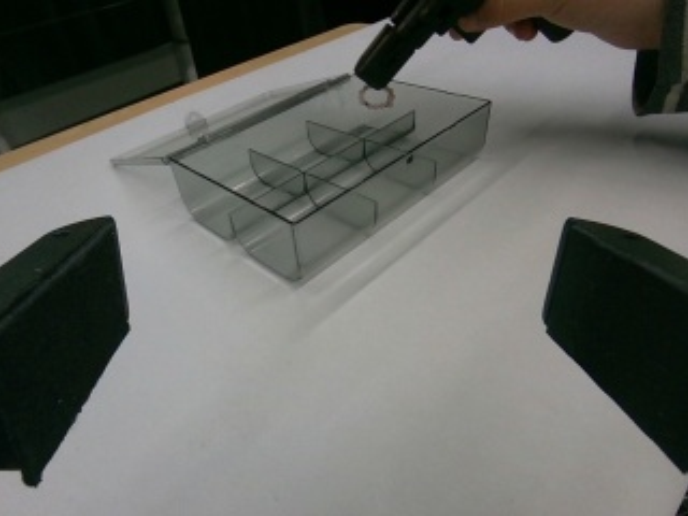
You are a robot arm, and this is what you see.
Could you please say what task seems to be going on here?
Placing or removing a small ring-shaped item at a divided box

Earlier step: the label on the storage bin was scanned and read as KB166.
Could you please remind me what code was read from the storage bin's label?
The code read from the storage bin's label was KB166.

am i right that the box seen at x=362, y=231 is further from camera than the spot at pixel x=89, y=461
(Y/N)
Y.

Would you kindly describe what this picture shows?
A see-through divided box with its lid open sits on a white surface, while a hand holds a black tool with a small ring-shaped item near its tip, and two dark gripper fingers frame the view.

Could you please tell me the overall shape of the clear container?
Rectangular

